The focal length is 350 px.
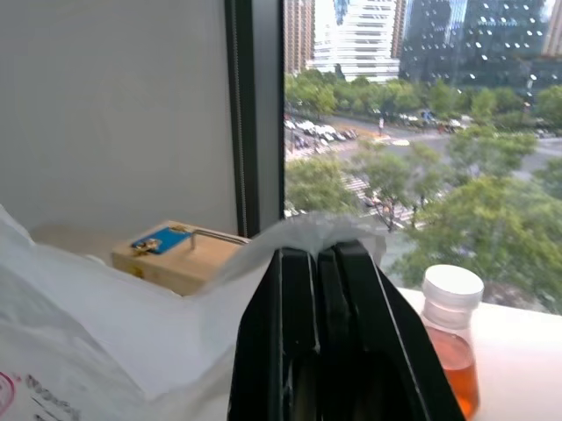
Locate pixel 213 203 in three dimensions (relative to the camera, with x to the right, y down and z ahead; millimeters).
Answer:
(-145, -17, 822)

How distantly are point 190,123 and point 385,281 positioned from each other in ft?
2.527

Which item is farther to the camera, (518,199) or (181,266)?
(518,199)

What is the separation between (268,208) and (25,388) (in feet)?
2.279

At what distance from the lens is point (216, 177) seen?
808mm

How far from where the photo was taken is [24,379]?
179 mm

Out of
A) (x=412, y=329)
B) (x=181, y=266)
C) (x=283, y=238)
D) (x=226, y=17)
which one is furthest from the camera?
(x=226, y=17)

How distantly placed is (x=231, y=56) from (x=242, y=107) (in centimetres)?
10.7

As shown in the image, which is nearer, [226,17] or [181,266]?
[181,266]

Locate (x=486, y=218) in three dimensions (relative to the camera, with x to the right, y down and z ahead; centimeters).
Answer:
(52.0, 1.9, 84.6)

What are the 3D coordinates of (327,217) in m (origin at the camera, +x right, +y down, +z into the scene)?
(0.014, 0.002, 0.093)

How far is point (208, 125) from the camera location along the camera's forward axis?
77.6 centimetres

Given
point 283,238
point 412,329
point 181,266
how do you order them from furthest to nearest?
point 181,266 > point 283,238 > point 412,329

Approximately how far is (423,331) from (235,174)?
0.745m

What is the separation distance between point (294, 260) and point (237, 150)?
72.2 centimetres

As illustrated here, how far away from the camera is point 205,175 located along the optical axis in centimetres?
80.7

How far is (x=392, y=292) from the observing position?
0.070 metres

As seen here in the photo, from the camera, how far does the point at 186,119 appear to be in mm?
782

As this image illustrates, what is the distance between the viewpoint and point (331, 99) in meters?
0.850

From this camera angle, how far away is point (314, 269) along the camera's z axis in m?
0.081

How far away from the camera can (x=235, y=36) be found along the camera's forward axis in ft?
2.343

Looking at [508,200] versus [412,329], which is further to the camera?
[508,200]

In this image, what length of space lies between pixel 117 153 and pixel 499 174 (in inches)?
35.63
